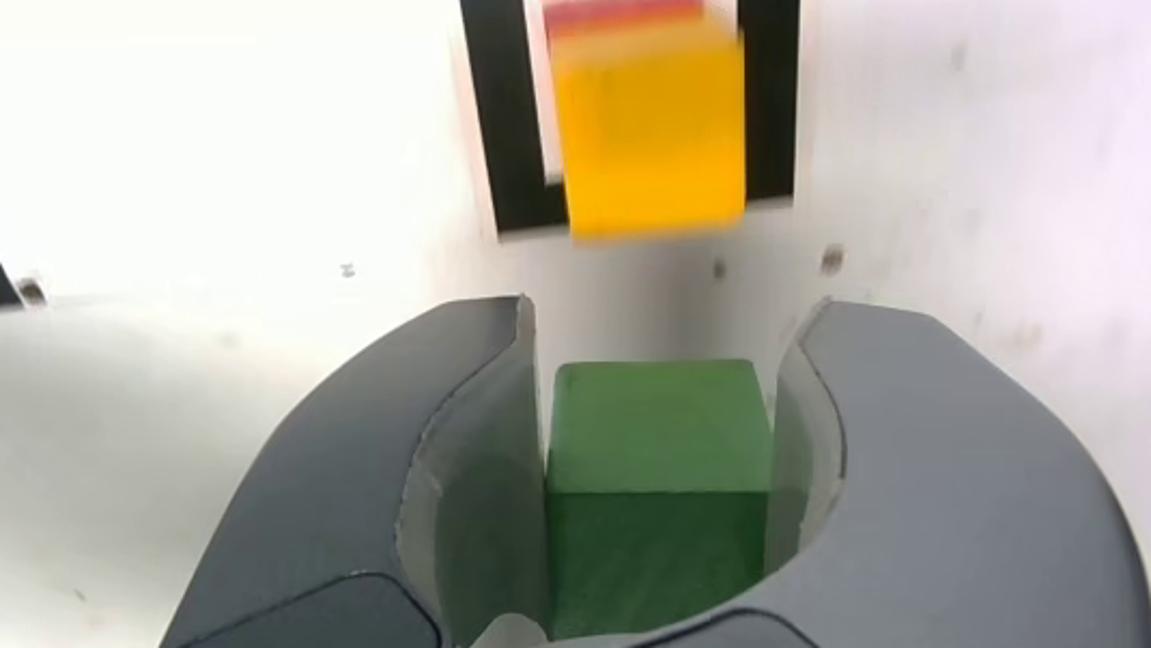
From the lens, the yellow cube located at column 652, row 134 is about 18 centimetres away.
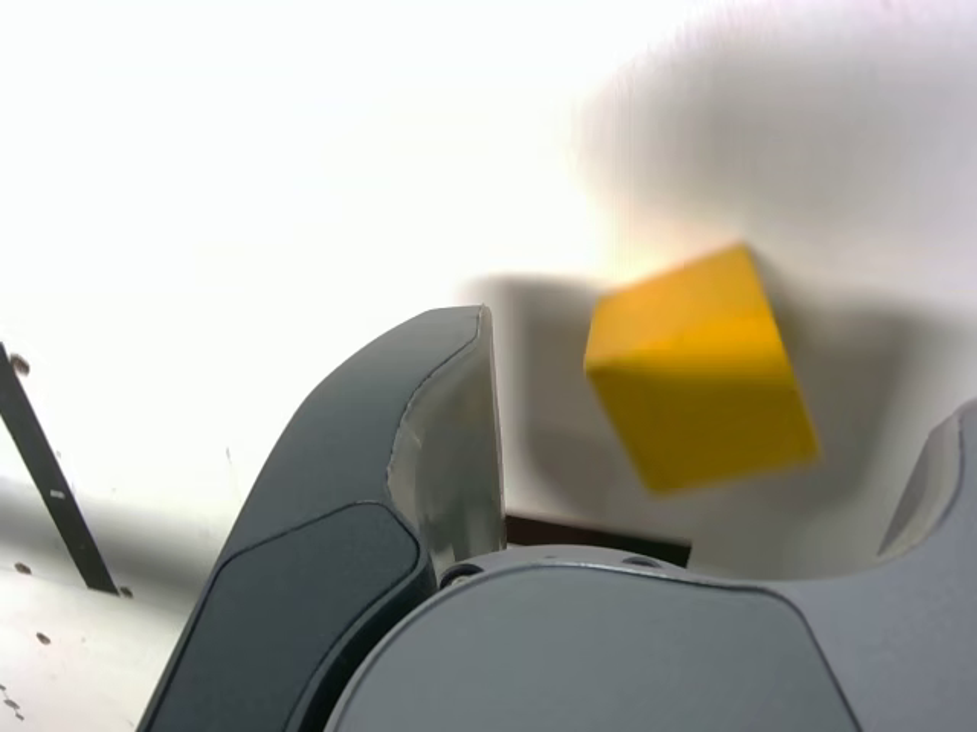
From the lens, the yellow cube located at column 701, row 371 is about 13 centimetres away.
